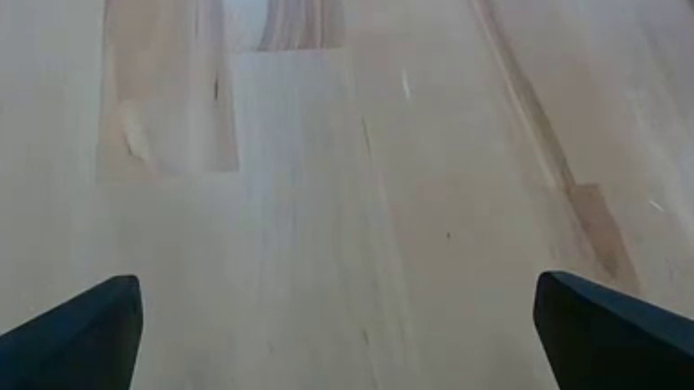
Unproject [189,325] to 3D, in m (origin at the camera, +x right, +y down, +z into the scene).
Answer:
(-0.042, 0.034, 0.151)

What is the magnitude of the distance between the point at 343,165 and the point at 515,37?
0.088 m

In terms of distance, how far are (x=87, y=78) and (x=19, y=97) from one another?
2.2cm

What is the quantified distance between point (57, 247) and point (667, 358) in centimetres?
14.6

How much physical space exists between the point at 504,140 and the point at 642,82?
6.1 centimetres

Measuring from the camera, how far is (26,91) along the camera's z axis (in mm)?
184

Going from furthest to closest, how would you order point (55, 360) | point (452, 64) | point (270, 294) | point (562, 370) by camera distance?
1. point (452, 64)
2. point (270, 294)
3. point (562, 370)
4. point (55, 360)

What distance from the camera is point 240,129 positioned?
0.610 ft

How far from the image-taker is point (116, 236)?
16.2 cm

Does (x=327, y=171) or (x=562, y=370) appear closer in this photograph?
(x=562, y=370)

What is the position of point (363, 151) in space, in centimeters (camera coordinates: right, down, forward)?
(0.5, -1.4, 18.7)

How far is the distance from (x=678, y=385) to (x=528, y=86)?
14.7cm

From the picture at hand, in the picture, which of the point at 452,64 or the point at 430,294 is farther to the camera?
the point at 452,64

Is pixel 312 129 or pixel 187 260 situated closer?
pixel 187 260

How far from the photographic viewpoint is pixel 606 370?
0.091 meters

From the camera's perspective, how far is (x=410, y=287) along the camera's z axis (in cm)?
16.5

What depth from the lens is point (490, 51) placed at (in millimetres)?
217

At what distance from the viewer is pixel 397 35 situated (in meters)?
0.216

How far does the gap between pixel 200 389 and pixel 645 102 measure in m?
0.174

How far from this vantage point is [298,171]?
180 mm

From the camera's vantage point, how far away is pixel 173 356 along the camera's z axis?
146 mm

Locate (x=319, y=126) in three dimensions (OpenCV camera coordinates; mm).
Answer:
(-9, -22, 190)

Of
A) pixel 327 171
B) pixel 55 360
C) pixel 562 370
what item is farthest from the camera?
pixel 327 171
